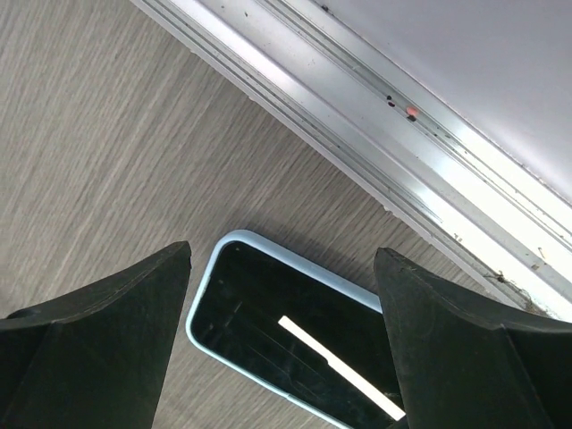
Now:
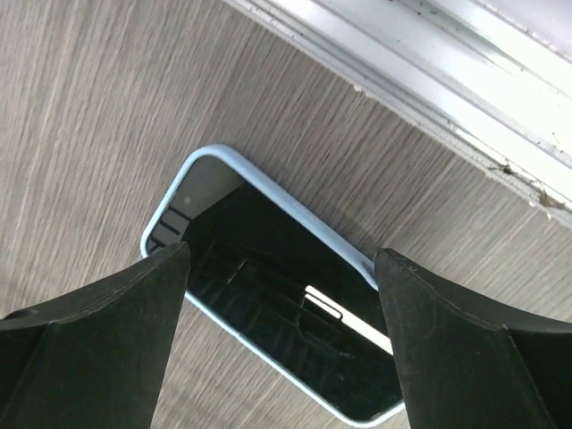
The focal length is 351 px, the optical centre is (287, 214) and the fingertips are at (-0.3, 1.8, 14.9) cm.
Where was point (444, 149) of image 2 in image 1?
[453, 265]
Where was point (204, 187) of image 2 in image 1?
[237, 271]
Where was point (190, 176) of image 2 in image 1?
[222, 262]
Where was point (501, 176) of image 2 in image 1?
[495, 283]
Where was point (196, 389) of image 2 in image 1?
out of view
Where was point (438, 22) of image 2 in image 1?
[450, 145]
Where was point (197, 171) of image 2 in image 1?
[229, 258]
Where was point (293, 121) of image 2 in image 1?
[328, 225]
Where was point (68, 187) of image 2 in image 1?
[113, 250]
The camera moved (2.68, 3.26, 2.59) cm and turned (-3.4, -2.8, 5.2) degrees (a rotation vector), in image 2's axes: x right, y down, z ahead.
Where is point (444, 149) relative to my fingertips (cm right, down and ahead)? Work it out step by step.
In image 1: (453, 265)
Lens distortion: small
Without the rotation = (453, 265) rotated by (3.4, 2.8, -5.2) degrees = (477, 229)
Parallax in y = 229 - 149 = 80 px
Pixels from centre = 229 - 214 = 15 px
Depth = (focal length * move down - pixels from centre * move ahead) / parallax = (351 * 3.26 - 15 * 2.59) / 80 = (1144.26 - 38.85) / 80 = 1105.41 / 80 = 13.8 cm
Right of the camera = (x - centre x) * depth / focal length = (444 - 287) * 13.8 / 351 = 6.2 cm
Down from the camera = (y - centre y) * depth / focal length = (149 - 214) * 13.8 / 351 = -2.6 cm
Offset = (right, down, depth) - fingertips = (6.2, -2.6, 13.8) - (-0.3, 1.8, 14.9) = (6.5, -4.4, -1.1) cm
Between the fingers? no
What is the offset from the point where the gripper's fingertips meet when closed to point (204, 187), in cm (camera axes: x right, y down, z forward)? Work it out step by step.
In image 1: (237, 271)
Lens distortion: small
Without the rotation = (237, 271) rotated by (3.4, 2.8, -5.2) degrees = (259, 253)
Parallax in y = 253 - 187 = 66 px
Pixels from centre = 253 - 214 = 39 px
Depth = (focal length * move down - pixels from centre * move ahead) / parallax = (351 * 3.26 - 39 * 2.59) / 66 = (1144.26 - 101.01) / 66 = 1043.25 / 66 = 15.8 cm
Right of the camera = (x - centre x) * depth / focal length = (204 - 287) * 15.8 / 351 = -3.7 cm
Down from the camera = (y - centre y) * depth / focal length = (187 - 214) * 15.8 / 351 = -1.2 cm
Offset = (right, down, depth) - fingertips = (-3.7, -1.2, 15.8) - (-0.3, 1.8, 14.9) = (-3.4, -3.0, 0.9) cm
Between the fingers? no
